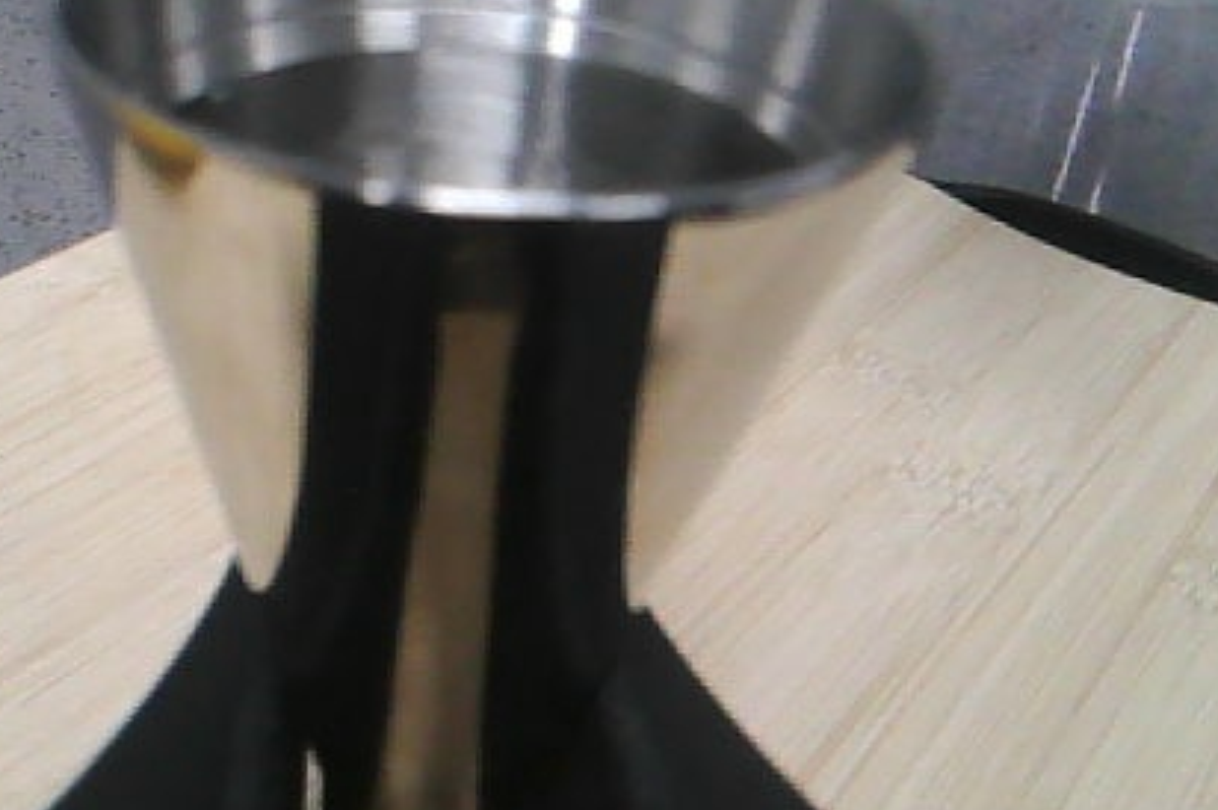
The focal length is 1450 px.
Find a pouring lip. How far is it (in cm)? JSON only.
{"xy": [755, 193], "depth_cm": 6.3}
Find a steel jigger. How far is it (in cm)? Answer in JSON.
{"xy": [498, 167], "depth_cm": 10.2}
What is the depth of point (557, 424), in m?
0.07
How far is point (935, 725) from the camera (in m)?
0.19
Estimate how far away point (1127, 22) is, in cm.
44.8
